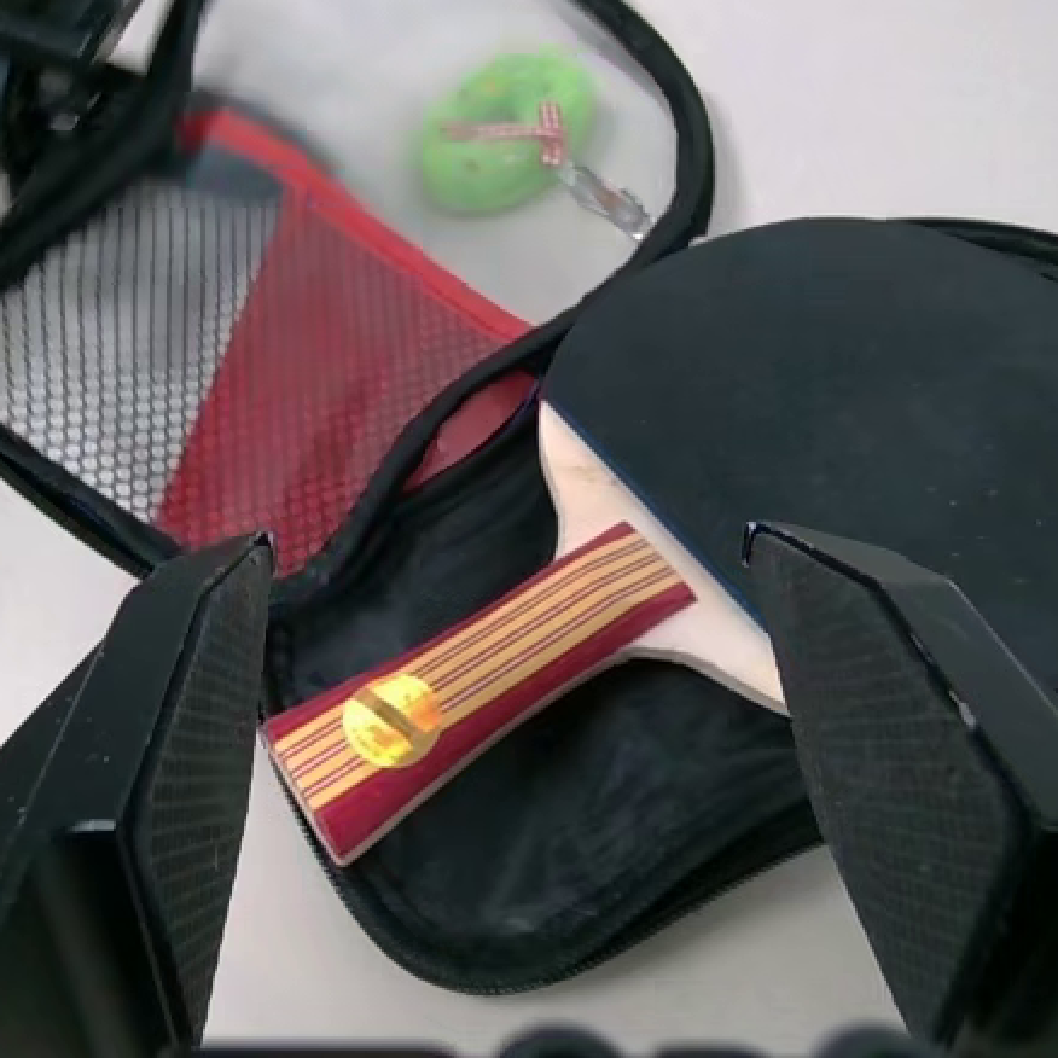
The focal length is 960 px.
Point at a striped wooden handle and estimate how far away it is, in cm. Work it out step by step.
Pixel: (365, 750)
Edges: (297, 800), (641, 538)
Size in pixels = √((641 - 297)² + (800 - 538)²) = 432 px
Real size ≈ 9.9 cm
Depth = focal length × real size / size in pixels = 960 × 9.9 / 432 = 22.0 cm
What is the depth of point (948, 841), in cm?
6.8
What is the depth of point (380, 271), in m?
0.313
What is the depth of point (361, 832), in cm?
19.9
